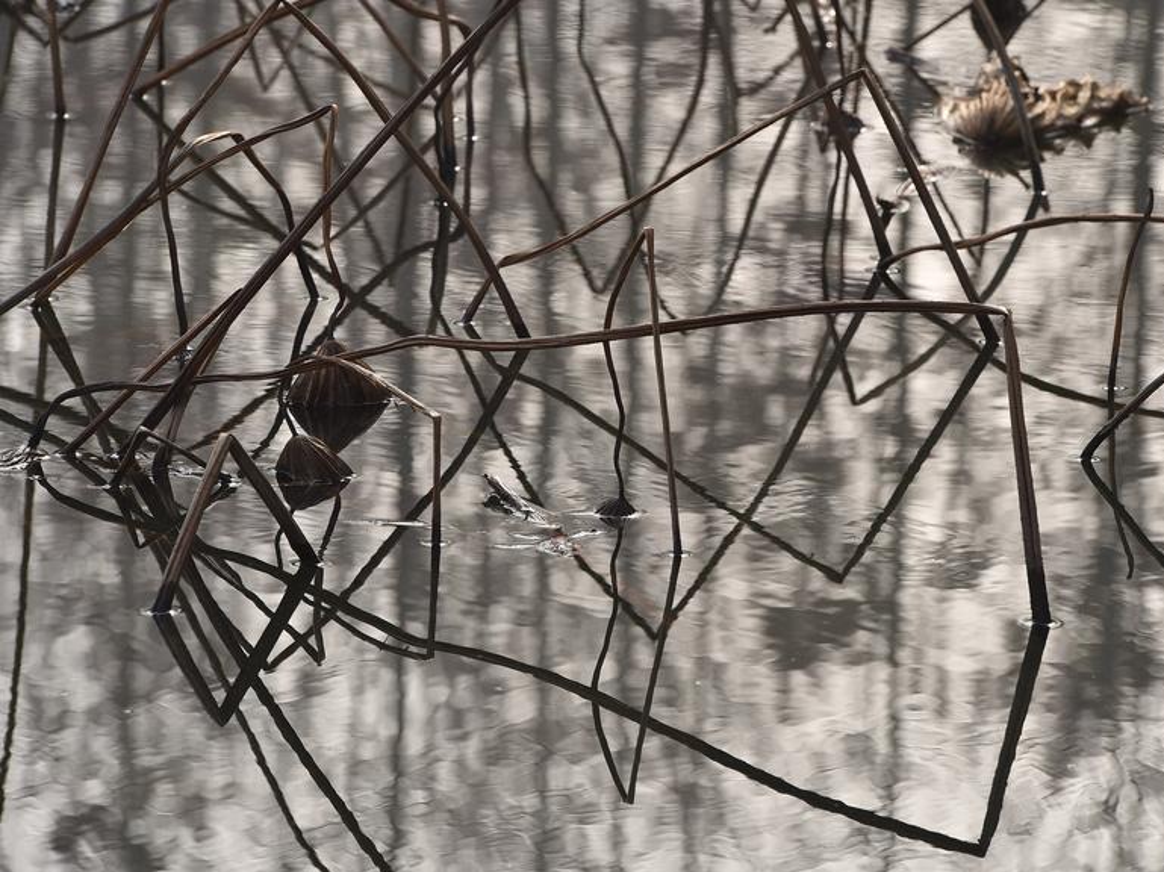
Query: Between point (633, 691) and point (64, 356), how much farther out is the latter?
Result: Approximately 0.49 m.
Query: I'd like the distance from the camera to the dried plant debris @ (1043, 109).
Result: 3.12 m.
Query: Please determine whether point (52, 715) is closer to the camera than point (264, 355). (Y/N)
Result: Y.
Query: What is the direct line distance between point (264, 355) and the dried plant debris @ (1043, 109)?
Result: Somewhere around 1.11 m.
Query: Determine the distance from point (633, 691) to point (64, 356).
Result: That's roughly 0.71 m.
